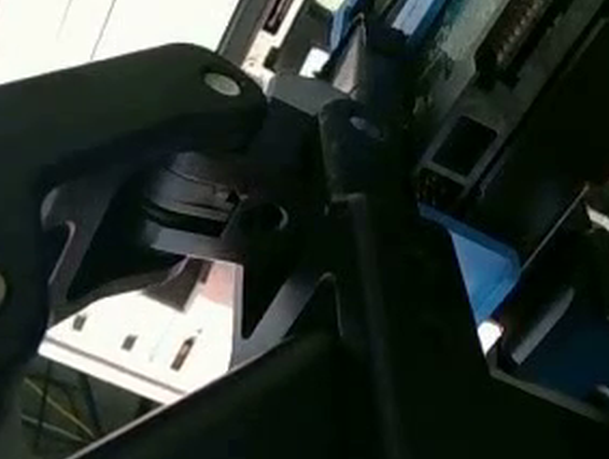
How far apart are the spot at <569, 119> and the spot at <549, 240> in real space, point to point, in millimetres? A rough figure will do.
21 mm
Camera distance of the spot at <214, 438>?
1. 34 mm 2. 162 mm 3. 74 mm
3
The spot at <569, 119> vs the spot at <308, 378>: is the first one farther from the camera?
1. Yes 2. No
1
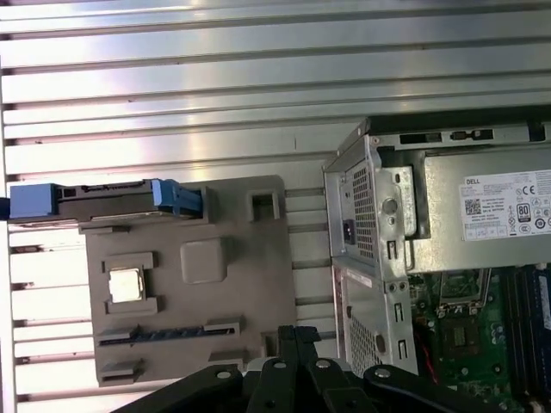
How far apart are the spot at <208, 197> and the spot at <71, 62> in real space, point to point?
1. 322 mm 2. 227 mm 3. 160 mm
2
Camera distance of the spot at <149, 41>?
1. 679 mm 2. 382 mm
2
